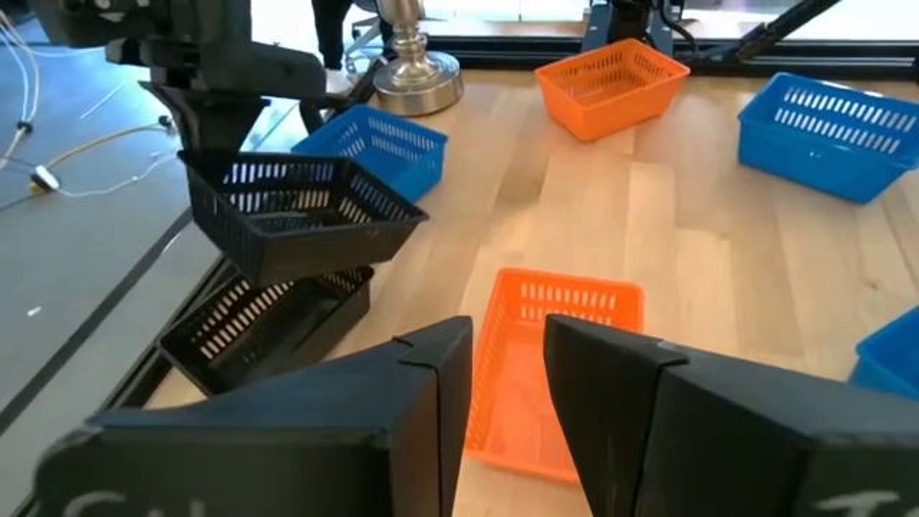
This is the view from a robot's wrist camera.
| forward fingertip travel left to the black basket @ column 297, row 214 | 28.9 cm |
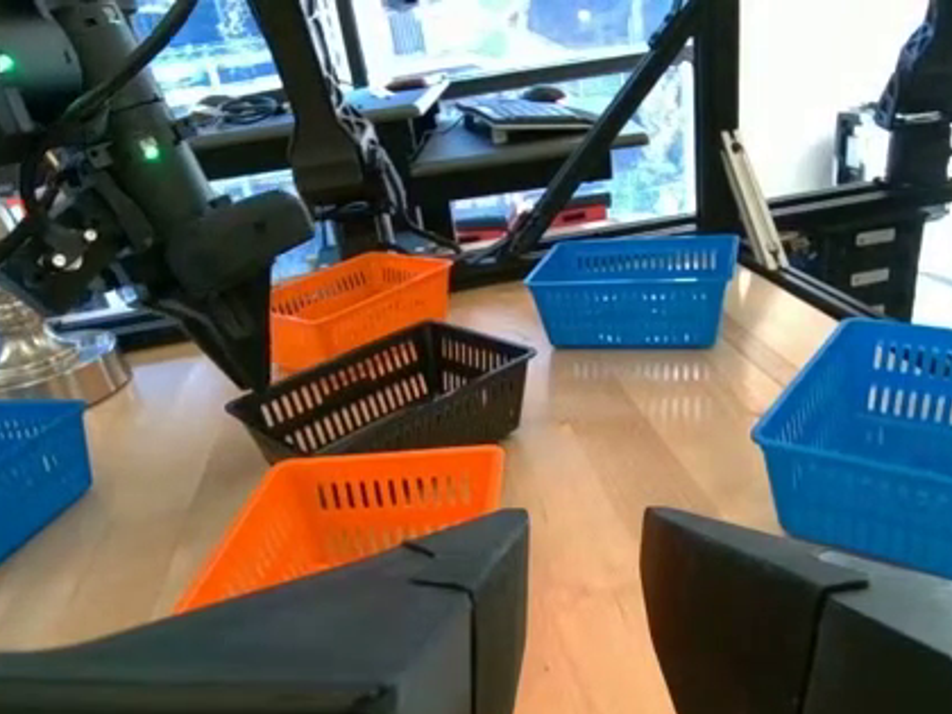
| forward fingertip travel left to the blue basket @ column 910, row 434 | 29.3 cm |
